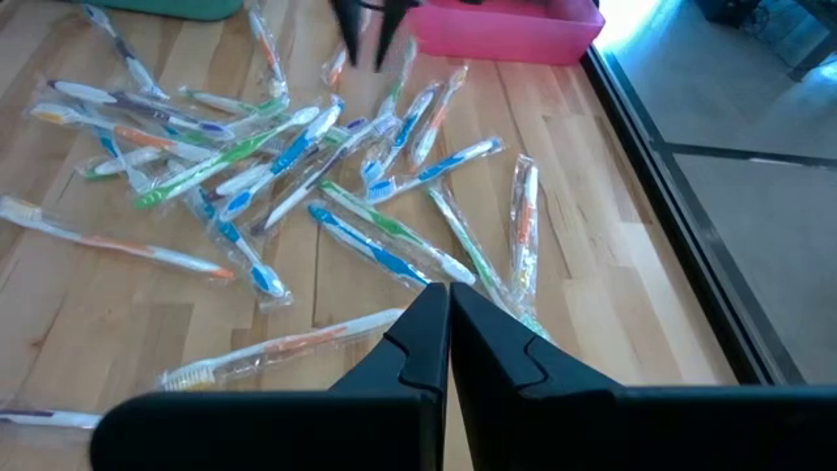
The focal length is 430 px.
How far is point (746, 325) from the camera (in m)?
0.377
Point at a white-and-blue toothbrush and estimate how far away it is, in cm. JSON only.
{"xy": [390, 187], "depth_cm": 40.3}
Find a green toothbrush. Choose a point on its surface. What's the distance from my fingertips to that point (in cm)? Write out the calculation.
Where the fingertips would meet: at (458, 304), depth ≈ 10.9 cm
Green toothbrush: at (335, 191), depth ≈ 39.2 cm
Forward = object depth − fingertip depth = 39.2 − 10.9 = 28.3 cm
Right of the fingertips ≈ -8.5 cm
Down from the fingertips ≈ -5.6 cm
Straight-line distance = √(forward² + right² + down²) = √(28.3² + (-8.5)² + (-5.6)²) = 30.1 cm
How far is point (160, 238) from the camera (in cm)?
34.0
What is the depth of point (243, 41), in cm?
50.5
